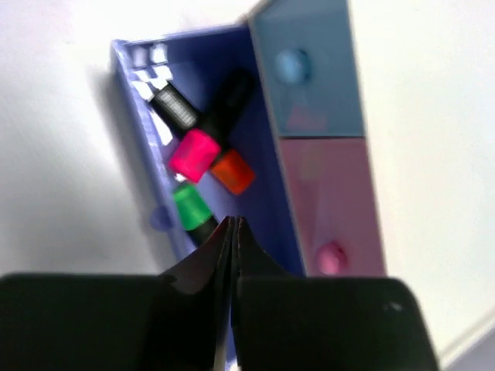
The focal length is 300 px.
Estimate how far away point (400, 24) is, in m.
0.129
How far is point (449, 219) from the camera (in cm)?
16.3
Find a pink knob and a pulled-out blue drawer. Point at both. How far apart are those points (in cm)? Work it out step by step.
Pink knob: at (330, 257), depth ≈ 18.1 cm
Pulled-out blue drawer: at (132, 101), depth ≈ 17.0 cm
Difference across the image ≈ 14.6 cm
Depth difference = 18.1 - 17.0 = 1.1 cm
Distance = sqrt(difference across the image^2 + depth difference^2) = sqrt(14.6^2 + 1.1^2) = 14.6 cm
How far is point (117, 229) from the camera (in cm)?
24.1
